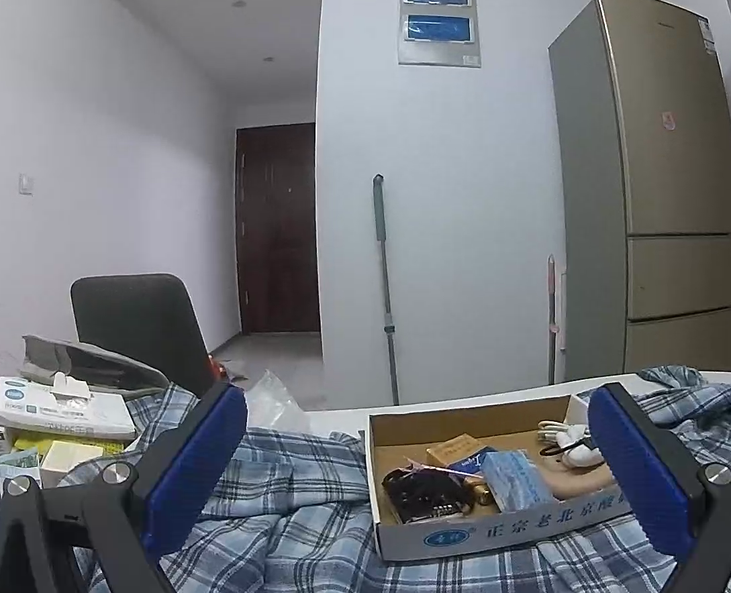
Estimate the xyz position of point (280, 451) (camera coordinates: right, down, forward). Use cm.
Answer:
(-8.1, 14.3, 35.9)

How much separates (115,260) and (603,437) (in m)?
2.515

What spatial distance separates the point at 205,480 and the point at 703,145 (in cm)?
148.2

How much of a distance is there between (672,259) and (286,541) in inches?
48.72

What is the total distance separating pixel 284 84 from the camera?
3.637 meters

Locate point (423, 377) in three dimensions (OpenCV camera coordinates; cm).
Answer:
(21.6, 31.0, 154.8)

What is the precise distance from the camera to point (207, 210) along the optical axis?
3485 mm

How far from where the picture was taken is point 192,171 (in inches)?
122.79

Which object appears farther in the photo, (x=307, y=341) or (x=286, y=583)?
(x=307, y=341)

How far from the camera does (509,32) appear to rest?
1.377 meters

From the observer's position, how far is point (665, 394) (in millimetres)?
404

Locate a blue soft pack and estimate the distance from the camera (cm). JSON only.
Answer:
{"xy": [517, 477], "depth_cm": 29.0}

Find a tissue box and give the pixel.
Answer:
[64, 407]

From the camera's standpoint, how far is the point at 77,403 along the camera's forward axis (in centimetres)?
37.6

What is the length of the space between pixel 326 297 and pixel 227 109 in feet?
10.521

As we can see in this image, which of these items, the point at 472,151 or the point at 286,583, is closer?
the point at 286,583

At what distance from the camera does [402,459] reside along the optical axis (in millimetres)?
402

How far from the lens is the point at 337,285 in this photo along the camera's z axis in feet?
4.997

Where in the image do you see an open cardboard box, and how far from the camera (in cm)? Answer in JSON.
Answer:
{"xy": [507, 534], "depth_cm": 25.1}

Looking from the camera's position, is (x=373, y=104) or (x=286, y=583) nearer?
(x=286, y=583)
